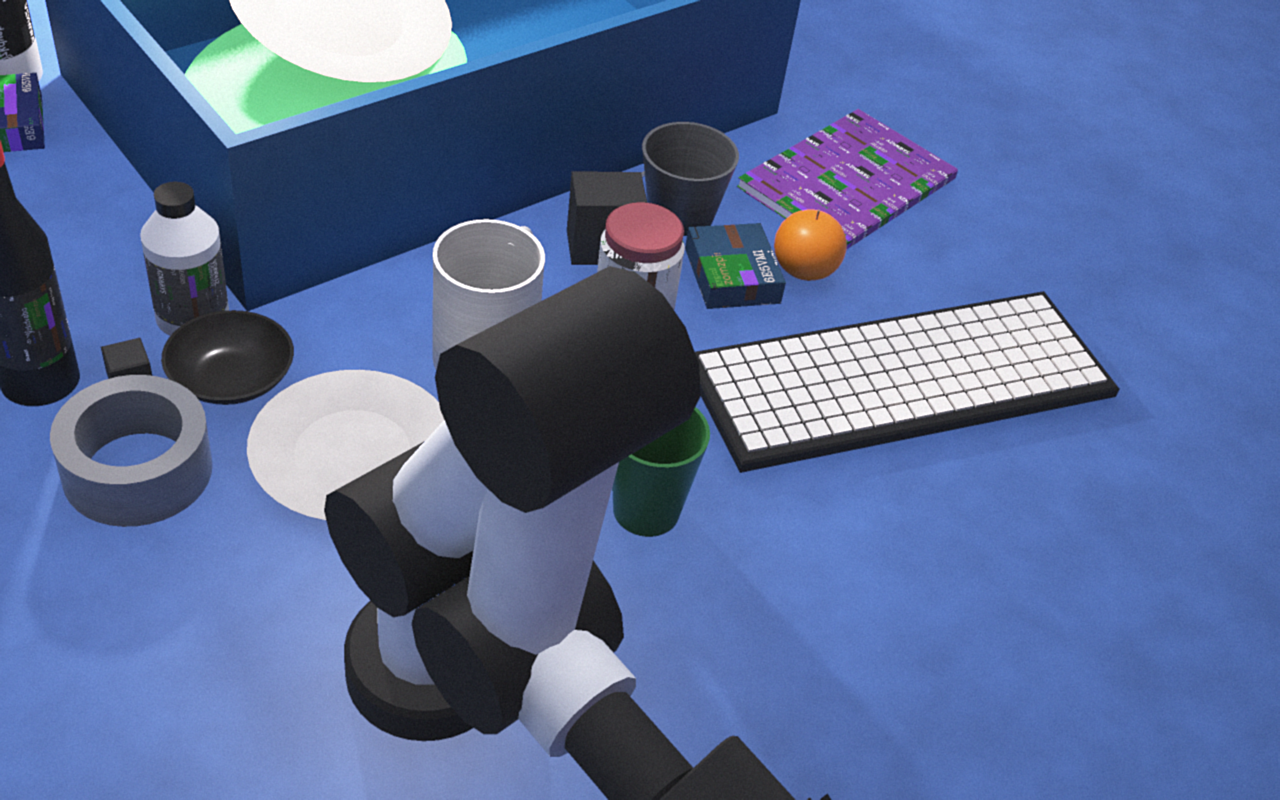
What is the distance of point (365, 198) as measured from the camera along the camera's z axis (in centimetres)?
123.8

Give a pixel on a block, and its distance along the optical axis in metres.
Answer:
[126,359], 1.142 metres

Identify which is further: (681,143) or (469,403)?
(681,143)

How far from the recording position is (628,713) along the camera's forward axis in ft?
2.69

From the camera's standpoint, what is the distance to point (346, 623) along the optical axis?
3.380 ft

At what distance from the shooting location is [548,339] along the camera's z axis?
0.65 m

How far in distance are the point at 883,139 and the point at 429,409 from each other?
0.60 m

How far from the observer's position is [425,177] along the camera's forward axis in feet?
4.16

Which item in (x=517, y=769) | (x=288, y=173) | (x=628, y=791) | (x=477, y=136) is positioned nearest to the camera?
(x=628, y=791)

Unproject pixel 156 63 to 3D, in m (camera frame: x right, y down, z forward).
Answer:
(-0.392, -0.273, 1.182)

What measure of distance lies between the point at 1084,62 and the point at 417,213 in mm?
823

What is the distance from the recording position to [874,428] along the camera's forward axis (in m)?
1.20

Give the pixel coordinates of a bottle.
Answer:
[182, 259]

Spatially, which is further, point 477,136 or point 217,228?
point 477,136

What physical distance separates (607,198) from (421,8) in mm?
331

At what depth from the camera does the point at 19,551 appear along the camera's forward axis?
104.4 cm

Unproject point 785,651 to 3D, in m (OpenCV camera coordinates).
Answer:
(0.105, 0.181, 1.053)

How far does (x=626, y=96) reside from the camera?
1361 millimetres

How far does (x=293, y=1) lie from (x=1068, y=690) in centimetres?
94.3
